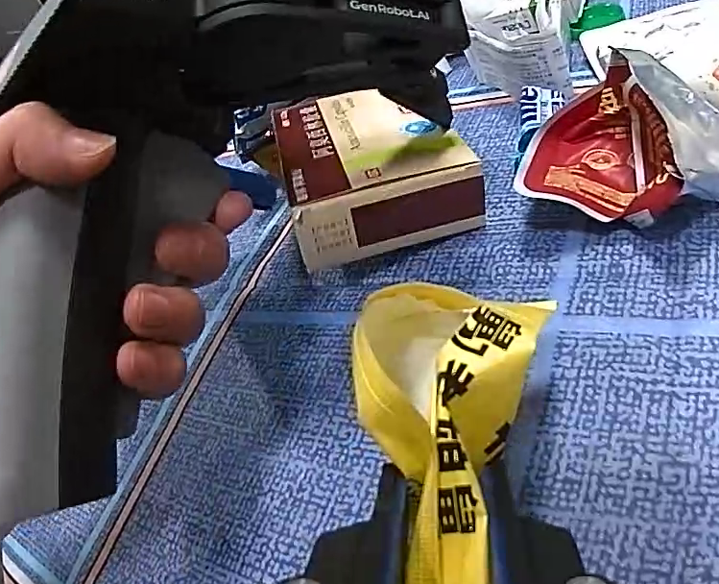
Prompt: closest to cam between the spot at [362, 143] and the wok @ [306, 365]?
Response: I can't answer that: there isn't a wok in the photo.

Prompt: At which pixel can you see a yellow wrapper, and how far away, in centimeters?
Response: [445, 462], 10.8 cm

